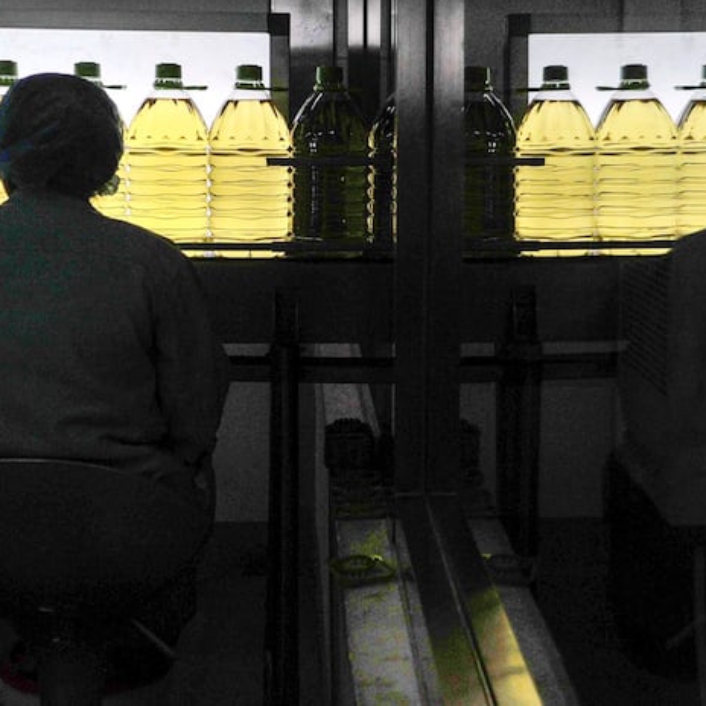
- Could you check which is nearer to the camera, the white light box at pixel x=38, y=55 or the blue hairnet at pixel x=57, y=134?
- The blue hairnet
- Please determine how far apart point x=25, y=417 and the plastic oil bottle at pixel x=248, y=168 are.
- 55 cm
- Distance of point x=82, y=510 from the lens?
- 272 cm
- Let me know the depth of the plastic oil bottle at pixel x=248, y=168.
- 304 cm
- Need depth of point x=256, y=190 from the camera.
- 302 cm
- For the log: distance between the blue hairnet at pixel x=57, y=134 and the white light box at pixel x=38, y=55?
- 66 cm
